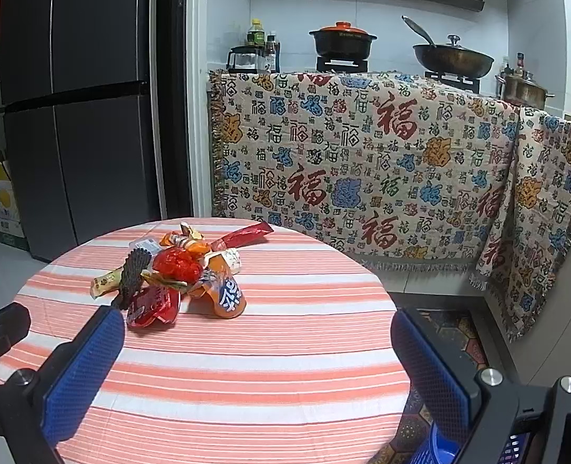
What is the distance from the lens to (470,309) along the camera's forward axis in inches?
41.38

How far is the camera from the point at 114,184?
0.891 metres

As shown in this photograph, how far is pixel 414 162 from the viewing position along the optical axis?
0.871 meters

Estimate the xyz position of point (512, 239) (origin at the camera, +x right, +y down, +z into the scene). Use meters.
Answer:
(0.665, 0.034, 0.772)

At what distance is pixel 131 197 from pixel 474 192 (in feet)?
3.519

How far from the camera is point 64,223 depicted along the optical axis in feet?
3.221

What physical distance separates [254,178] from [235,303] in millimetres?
548

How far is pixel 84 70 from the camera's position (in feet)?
2.304

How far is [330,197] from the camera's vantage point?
94.1 centimetres

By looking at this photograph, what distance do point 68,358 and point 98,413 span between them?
0.957 feet

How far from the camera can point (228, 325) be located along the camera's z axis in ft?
1.394

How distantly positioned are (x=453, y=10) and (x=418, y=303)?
118.1 centimetres

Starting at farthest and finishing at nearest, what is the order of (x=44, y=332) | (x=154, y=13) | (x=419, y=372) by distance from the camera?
(x=154, y=13) → (x=44, y=332) → (x=419, y=372)

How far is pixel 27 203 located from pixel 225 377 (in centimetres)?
114.1

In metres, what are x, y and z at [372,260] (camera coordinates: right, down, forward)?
(0.288, 0.095, 1.041)

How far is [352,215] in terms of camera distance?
965mm

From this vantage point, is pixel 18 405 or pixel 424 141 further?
pixel 424 141

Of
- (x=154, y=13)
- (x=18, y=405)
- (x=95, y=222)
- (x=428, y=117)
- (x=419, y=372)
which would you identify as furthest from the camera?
(x=95, y=222)

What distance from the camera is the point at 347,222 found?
978 millimetres

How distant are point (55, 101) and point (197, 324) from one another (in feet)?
2.835

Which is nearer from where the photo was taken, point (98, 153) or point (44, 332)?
point (44, 332)

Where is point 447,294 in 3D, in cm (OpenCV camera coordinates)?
(60.9, 24.2, 108.9)

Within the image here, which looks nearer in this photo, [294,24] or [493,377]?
[493,377]
